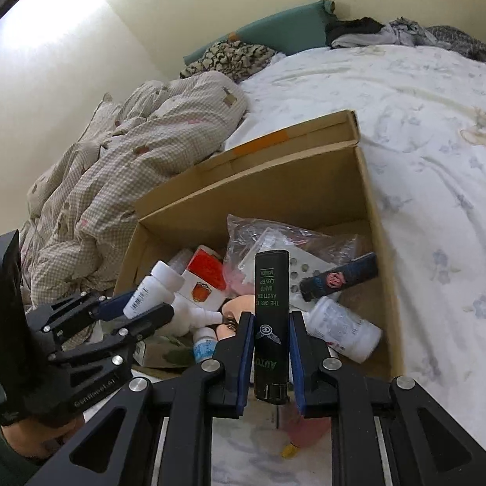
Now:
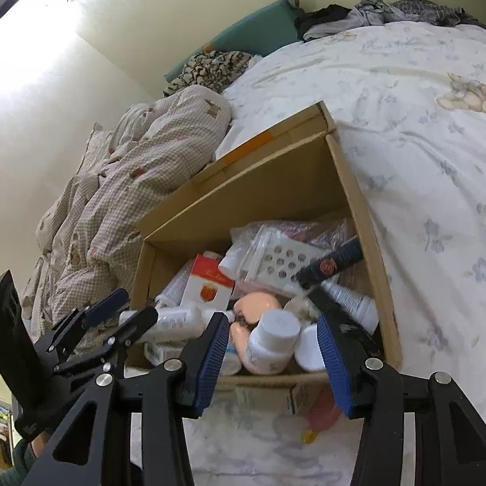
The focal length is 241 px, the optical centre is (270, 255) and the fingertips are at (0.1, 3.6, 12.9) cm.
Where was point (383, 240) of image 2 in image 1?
[392, 262]
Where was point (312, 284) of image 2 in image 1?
[314, 296]
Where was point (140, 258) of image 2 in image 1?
[131, 240]
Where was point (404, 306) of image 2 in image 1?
[405, 333]
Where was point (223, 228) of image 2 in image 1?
[223, 223]
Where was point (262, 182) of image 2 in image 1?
[278, 182]
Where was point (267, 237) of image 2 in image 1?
[272, 240]
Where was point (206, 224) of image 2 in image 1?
[207, 215]
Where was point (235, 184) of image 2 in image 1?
[245, 179]
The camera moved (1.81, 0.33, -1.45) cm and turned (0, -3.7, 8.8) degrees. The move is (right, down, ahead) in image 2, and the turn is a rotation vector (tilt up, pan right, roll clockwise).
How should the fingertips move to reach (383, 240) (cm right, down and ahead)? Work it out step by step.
Same point in image 1: (392, 262)
Lens distortion: significant, but it mostly cancels in the depth
Without the rotation = (392, 262) rotated by (0, 3.7, -8.8) degrees = (412, 242)
Shift in x = 412 - 383 = 29 px
Pixels from centre = 412 - 270 = 142 px
Depth = (focal length × move right - pixels from centre × move ahead) / shift = (241 × 1.81 - 142 × (-1.45)) / 29 = (436.21 - (-205.9)) / 29 = 642.11 / 29 = 22.1 cm
Right of the camera ≈ 11.3 cm
Down from the camera ≈ -1.5 cm
From the fingertips = (right, down, depth) - fingertips = (11.3, -1.5, 22.1) - (0.1, 3.6, 12.9) = (11.2, -5.1, 9.2) cm
Between the fingers? no
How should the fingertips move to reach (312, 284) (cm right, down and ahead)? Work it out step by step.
Same point in image 1: (314, 296)
Lens distortion: small
Without the rotation = (314, 296) rotated by (0, 3.7, -8.8) degrees = (336, 288)
Shift in x = 336 - 312 = 24 px
Pixels from centre = 336 - 270 = 66 px
Depth = (focal length × move right - pixels from centre × move ahead) / shift = (241 × 1.81 - 66 × (-1.45)) / 24 = (436.21 - (-95.7)) / 24 = 531.91 / 24 = 22.2 cm
Right of the camera = (x - centre x) × depth / focal length = (312 - 270) × 22.2 / 241 = 3.9 cm
Down from the camera = (y - centre y) × depth / focal length = (284 - 255) × 22.2 / 241 = 2.7 cm
From the fingertips = (right, down, depth) - fingertips = (3.9, 2.7, 22.2) - (0.1, 3.6, 12.9) = (3.8, -0.9, 9.3) cm
Between the fingers? no
